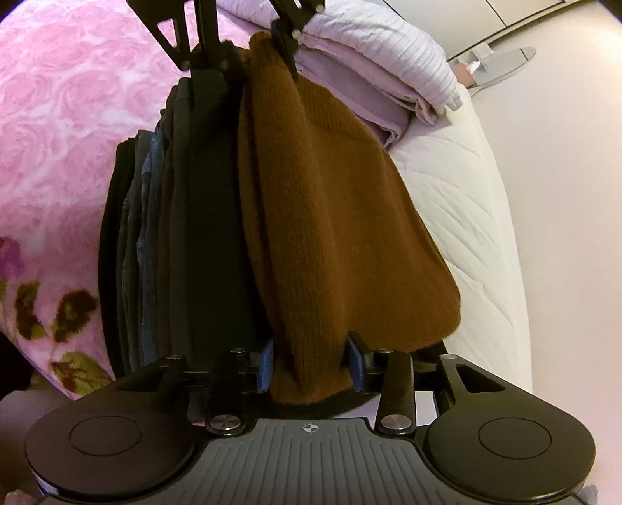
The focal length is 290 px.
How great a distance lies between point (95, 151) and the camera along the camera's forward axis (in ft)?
1.00

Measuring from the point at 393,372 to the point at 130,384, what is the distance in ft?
0.26

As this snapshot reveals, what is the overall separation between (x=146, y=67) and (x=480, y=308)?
732mm

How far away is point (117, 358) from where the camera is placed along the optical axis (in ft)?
0.80

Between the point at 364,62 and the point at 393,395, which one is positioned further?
the point at 364,62

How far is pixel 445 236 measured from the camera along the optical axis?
471 millimetres

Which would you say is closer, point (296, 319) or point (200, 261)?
point (296, 319)

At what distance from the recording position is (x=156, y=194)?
233mm

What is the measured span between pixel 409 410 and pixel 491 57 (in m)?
1.84

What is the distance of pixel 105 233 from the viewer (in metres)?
0.28

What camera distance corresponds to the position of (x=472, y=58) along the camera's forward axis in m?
1.13

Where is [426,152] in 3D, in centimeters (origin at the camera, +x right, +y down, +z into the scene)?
(29.4, -29.7, 66.4)

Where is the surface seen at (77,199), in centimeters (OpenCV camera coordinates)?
(-30.6, -9.0, 27.7)

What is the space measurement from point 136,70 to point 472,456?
2.135 ft

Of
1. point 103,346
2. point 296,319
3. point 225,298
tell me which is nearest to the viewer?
point 296,319

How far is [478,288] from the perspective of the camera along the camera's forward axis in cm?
39.1

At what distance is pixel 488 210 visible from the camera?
1.629ft

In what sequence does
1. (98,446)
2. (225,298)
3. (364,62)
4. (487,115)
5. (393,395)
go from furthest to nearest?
(487,115) > (364,62) > (225,298) > (393,395) > (98,446)

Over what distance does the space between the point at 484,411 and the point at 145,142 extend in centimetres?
39.2

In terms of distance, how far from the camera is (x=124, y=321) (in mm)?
250

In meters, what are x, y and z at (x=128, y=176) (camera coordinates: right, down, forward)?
(-0.238, -0.118, 0.304)

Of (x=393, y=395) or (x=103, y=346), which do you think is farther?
(x=103, y=346)

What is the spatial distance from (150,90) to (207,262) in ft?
1.48
